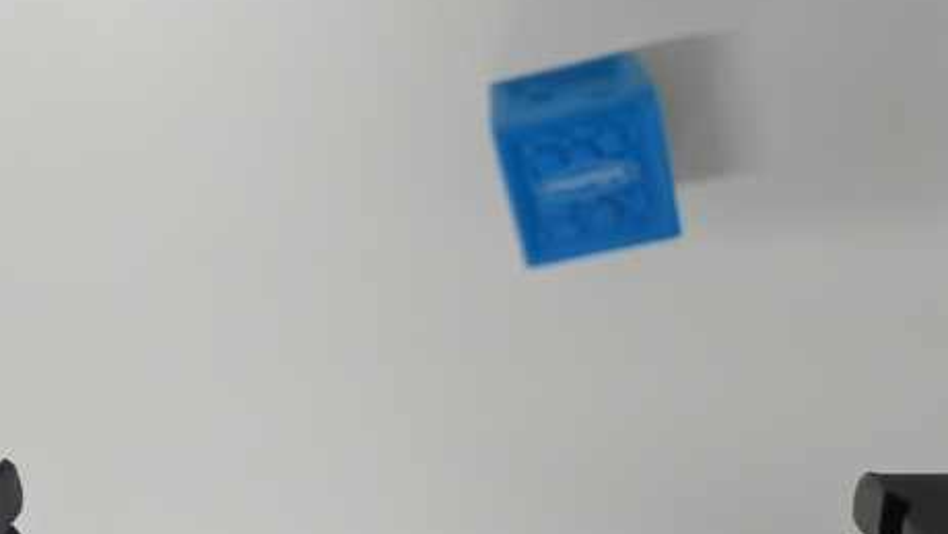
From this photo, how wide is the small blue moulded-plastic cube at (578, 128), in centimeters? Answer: Around 5.2 centimeters, I'd say.
